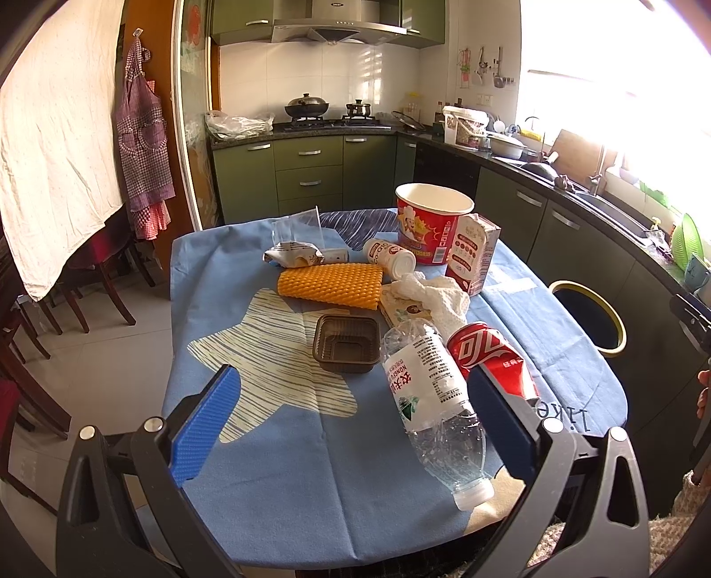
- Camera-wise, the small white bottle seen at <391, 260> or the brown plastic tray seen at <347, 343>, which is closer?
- The brown plastic tray is closest.
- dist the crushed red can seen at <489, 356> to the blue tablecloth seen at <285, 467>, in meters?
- Around 0.218 meters, point to point.
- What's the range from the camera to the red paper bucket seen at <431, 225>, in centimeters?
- The camera is 39.3 centimeters from the red paper bucket seen at <431, 225>.
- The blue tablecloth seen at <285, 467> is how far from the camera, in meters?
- The blue tablecloth seen at <285, 467> sits about 0.199 meters away.
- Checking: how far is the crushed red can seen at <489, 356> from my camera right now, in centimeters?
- Looks like 23.9 centimeters.
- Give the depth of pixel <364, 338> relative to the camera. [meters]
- 0.317 meters or so.
